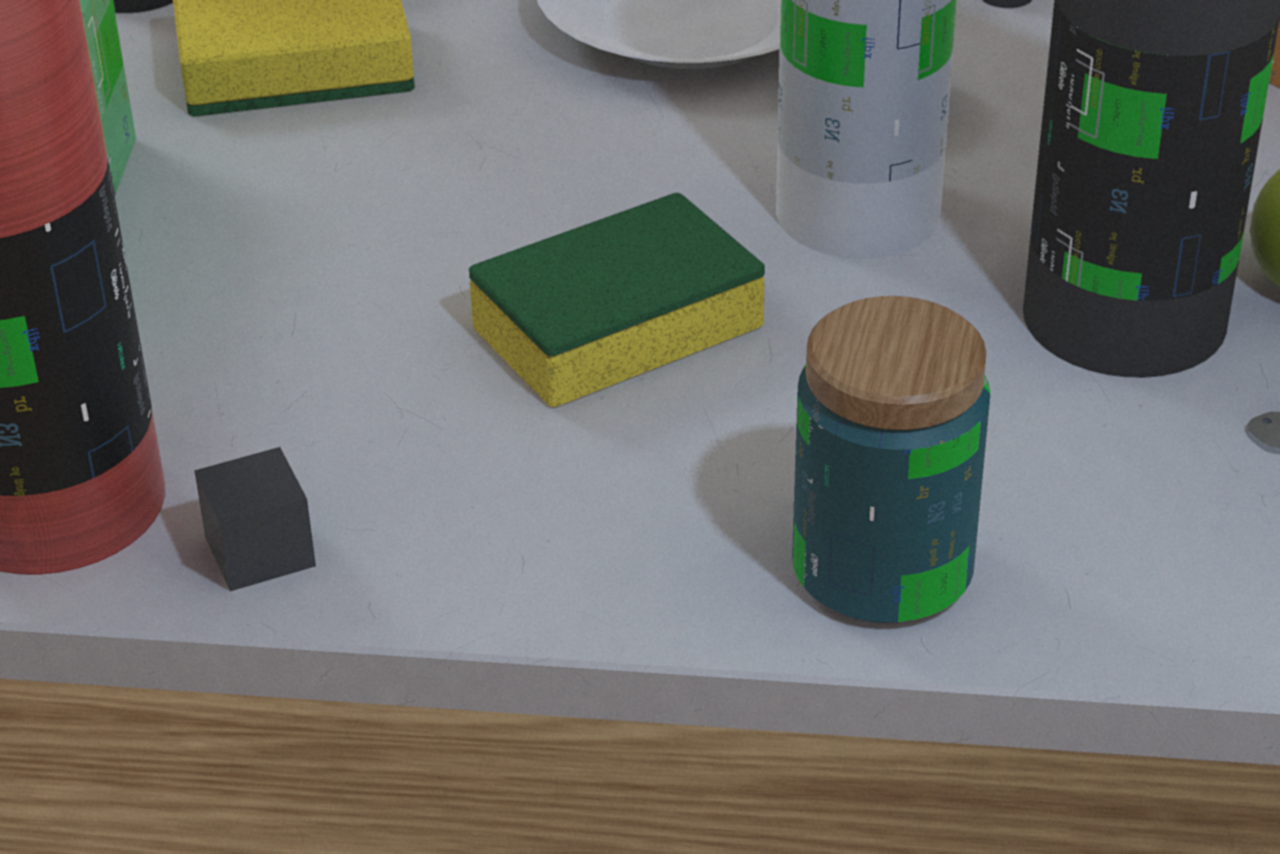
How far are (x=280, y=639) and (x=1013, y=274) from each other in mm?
379

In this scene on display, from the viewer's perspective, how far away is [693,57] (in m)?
1.237

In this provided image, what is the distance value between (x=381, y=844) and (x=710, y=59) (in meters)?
1.018

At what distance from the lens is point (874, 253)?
110.2 cm

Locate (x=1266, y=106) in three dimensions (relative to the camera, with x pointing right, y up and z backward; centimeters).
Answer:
(30.7, 15.7, -119.9)

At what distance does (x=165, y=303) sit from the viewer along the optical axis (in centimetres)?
108.4

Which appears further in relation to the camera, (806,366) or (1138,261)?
(1138,261)

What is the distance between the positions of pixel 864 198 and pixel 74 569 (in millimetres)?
380

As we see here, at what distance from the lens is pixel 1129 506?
0.966m

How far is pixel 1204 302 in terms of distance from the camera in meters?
1.015

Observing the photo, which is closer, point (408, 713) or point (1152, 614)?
point (1152, 614)

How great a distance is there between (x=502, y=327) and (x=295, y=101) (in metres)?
0.242

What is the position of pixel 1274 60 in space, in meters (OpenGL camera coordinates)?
(0.313, 0.181, -1.207)

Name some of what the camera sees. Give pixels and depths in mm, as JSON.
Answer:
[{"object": "jar", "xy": [889, 458], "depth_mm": 859}, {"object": "sponge", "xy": [290, 52], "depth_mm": 1194}]

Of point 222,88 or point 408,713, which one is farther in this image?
point 408,713

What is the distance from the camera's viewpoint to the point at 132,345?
0.923m

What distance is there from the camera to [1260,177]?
1.150 meters

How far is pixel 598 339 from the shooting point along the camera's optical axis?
3.317 ft
